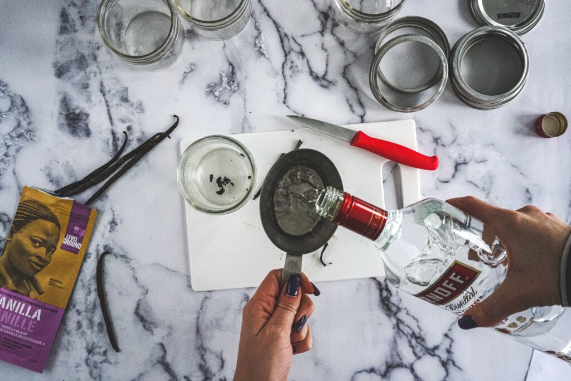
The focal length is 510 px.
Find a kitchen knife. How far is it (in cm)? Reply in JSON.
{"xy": [372, 143], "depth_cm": 58.3}
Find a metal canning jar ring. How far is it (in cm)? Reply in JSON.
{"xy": [460, 56], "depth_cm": 59.1}
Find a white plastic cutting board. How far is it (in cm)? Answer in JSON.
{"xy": [245, 233], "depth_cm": 60.6}
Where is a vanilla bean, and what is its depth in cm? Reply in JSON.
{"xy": [104, 302], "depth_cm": 61.8}
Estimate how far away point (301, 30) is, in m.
0.619
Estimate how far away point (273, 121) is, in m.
0.613
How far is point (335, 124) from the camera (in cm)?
61.0
